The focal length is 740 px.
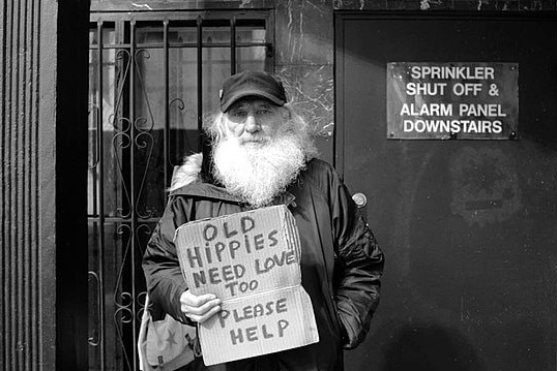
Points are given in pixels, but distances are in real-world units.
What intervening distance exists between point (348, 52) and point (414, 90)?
44 centimetres

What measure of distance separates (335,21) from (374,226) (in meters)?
1.20

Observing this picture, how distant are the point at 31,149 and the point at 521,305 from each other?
9.51ft

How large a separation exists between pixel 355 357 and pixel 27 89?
2455 mm

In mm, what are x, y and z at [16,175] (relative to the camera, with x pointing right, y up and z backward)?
(-963, 38, -2678)

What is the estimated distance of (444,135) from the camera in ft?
13.9

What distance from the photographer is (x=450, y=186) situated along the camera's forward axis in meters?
4.24

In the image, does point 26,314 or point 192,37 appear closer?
point 26,314

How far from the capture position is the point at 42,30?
8.75ft

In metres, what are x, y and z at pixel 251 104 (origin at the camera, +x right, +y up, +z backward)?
(-0.10, 0.30, -2.70)

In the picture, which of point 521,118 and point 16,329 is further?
point 521,118

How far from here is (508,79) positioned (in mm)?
4242

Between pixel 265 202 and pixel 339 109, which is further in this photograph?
pixel 339 109

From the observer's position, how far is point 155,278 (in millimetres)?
2569

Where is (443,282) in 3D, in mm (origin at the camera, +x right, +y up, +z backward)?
(946, -558, -4237)

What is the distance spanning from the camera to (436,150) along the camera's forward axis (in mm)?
4244

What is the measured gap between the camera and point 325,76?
13.8 ft

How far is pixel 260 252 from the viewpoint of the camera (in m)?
2.39

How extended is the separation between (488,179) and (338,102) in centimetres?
97

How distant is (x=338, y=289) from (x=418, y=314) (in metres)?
1.75

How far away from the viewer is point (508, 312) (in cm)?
424
